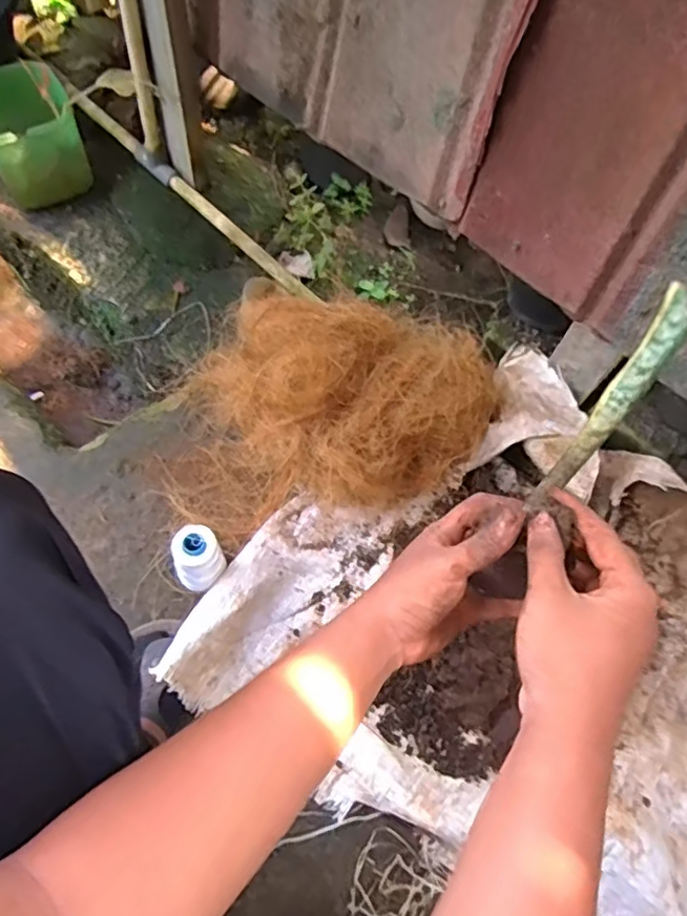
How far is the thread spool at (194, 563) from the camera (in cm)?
73.7
